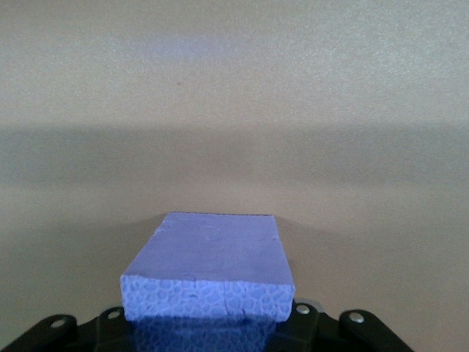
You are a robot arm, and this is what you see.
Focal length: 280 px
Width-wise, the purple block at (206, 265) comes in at 58 millimetres.
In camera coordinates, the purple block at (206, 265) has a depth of 104 millimetres.
